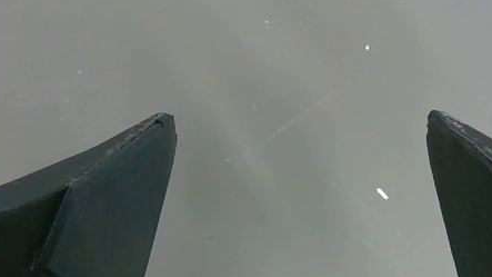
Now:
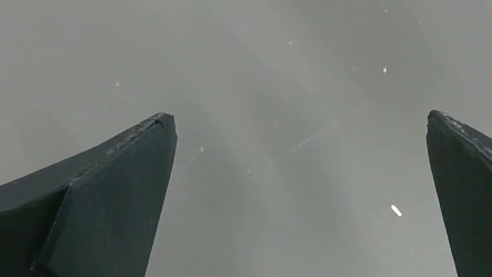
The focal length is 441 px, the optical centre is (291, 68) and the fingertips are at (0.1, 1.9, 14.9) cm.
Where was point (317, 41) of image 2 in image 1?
[296, 19]
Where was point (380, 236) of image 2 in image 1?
[367, 221]
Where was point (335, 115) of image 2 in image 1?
[318, 96]
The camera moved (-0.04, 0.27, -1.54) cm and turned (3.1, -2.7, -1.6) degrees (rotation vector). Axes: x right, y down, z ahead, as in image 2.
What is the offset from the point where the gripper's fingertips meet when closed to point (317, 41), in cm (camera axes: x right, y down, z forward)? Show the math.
Same point in image 1: (296, 19)
Lens distortion: small
Without the rotation = (296, 19) rotated by (-3.1, 2.7, 1.6) degrees = (318, 43)
Disparity in y = 43 - 41 = 2 px, too small to triangulate
Depth ≈ 29.1 cm
Right of the camera = (x - centre x) × depth / focal length = (317 - 291) × 29.1 / 441 = 1.7 cm
Down from the camera = (y - centre y) × depth / focal length = (41 - 68) × 29.1 / 441 = -1.8 cm
From the fingertips = (right, down, depth) - fingertips = (1.7, -1.8, 29.1) - (0.1, 1.9, 14.9) = (1.6, -3.7, 14.2) cm
Between the fingers? no
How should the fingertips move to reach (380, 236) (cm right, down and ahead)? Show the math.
Same point in image 1: (367, 221)
Lens distortion: small
Without the rotation = (367, 221) rotated by (-3.1, 2.7, 1.6) degrees = (386, 252)
Disparity in y = 252 - 236 = 16 px
Pixels from centre = 252 - 68 = 184 px
Depth = (focal length × move down - pixels from centre × move ahead) / disparity = (441 × 0.27 - 184 × (-1.54)) / 16 = (119.07 - (-283.36)) / 16 = 402.43 / 16 = 25.2 cm
Right of the camera = (x - centre x) × depth / focal length = (380 - 291) × 25.2 / 441 = 5.1 cm
Down from the camera = (y - centre y) × depth / focal length = (236 - 68) × 25.2 / 441 = 9.6 cm
From the fingertips = (right, down, depth) - fingertips = (5.1, 9.6, 25.2) - (0.1, 1.9, 14.9) = (5.0, 7.7, 10.3) cm
Between the fingers? no
